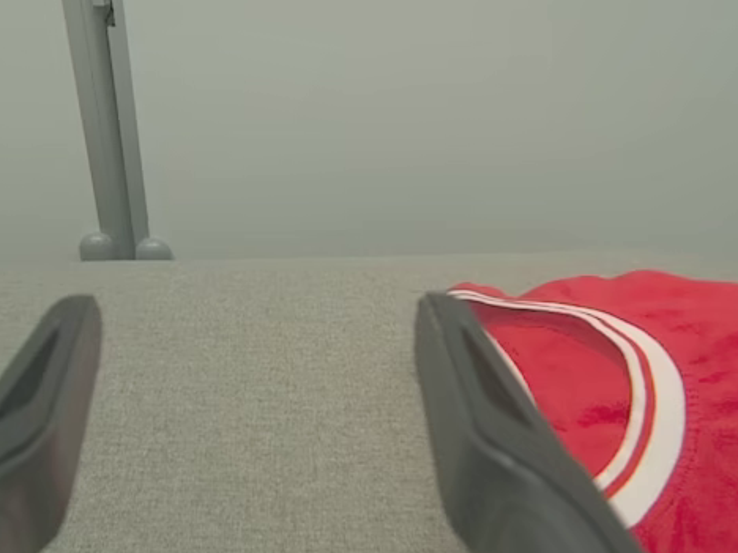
quick q: the spot at 300,185 under 50 inches from the cam?
(A) Yes
(B) No
Answer:
(A) Yes
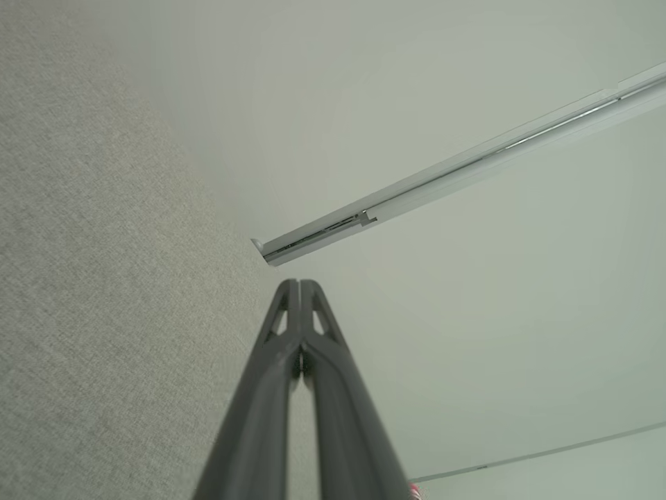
quick q: the spot at 513,470 under 22 inches from the cam?
(A) Yes
(B) No
Answer:
(B) No
